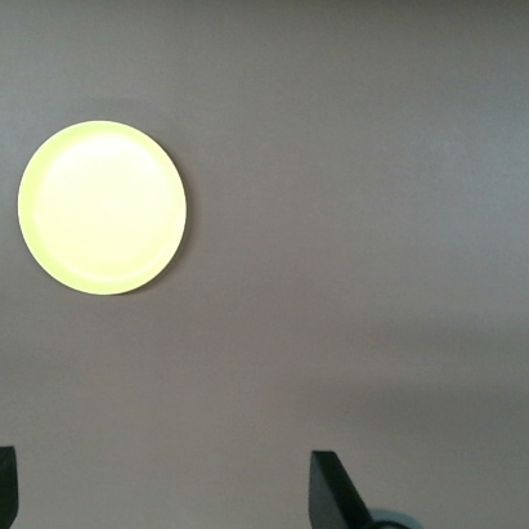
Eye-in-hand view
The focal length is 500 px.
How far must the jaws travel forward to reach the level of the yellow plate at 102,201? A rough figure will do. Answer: Roughly 40cm.
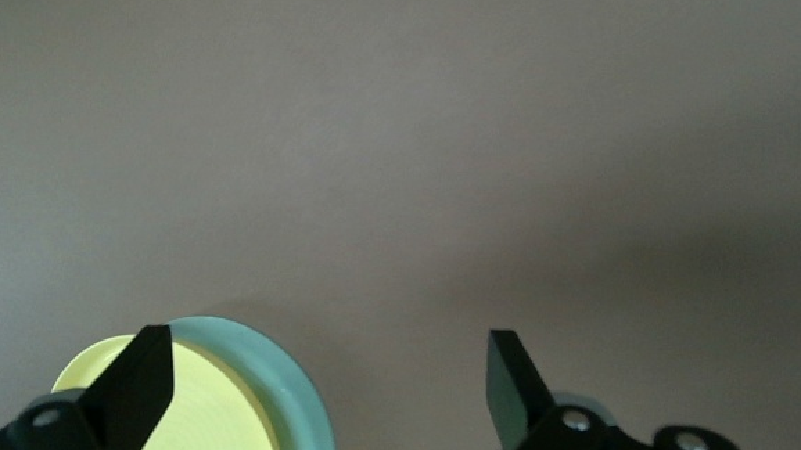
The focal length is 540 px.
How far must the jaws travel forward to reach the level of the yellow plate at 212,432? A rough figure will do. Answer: Roughly 14cm.
